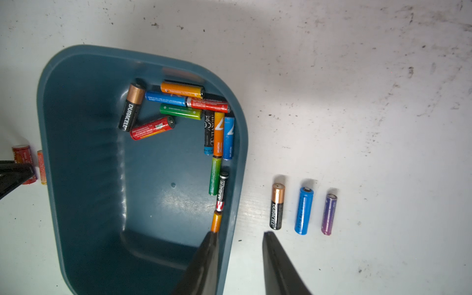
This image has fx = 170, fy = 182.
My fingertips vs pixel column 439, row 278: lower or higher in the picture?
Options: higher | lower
higher

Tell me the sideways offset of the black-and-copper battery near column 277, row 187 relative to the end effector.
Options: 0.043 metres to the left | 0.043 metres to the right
0.043 metres to the right

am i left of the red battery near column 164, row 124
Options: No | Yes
No

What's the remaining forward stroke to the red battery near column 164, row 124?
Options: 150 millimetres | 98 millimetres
98 millimetres

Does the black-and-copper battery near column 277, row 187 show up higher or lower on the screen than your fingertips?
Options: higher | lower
higher

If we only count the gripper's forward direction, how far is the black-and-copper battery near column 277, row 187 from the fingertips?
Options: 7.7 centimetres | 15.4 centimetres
7.7 centimetres

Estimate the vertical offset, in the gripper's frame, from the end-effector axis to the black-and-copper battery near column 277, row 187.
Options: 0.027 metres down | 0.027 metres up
0.027 metres down

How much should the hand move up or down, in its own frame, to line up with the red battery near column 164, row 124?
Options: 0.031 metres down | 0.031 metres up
0.031 metres up

